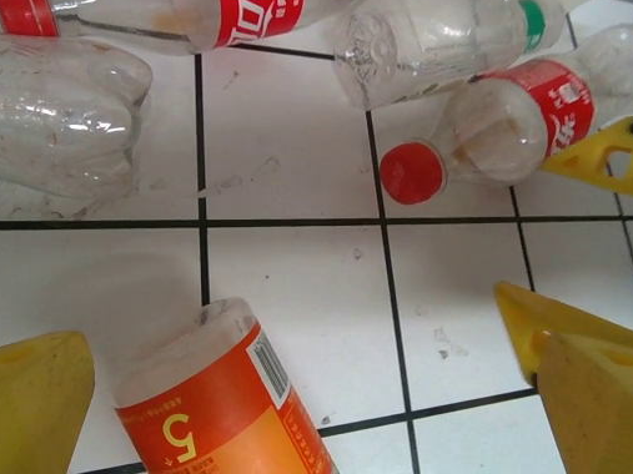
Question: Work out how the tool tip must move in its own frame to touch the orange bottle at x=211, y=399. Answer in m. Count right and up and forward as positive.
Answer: [-0.033, -0.061, 0.040]

